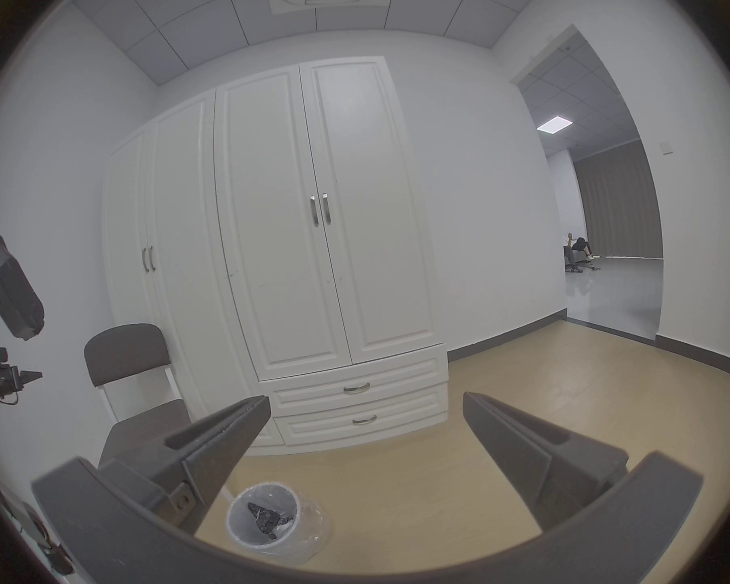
> Which lies at the greater depth: the point at column 230, row 159 or the point at column 541, row 381? Return JSON.
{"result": "point at column 541, row 381"}
> Which lies at the greater depth: the point at column 511, row 361 or the point at column 377, row 273? Return JSON.
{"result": "point at column 511, row 361"}
> What's the depth to the point at column 336, row 481 in centimetres? Return JSON.
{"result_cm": 67.7}
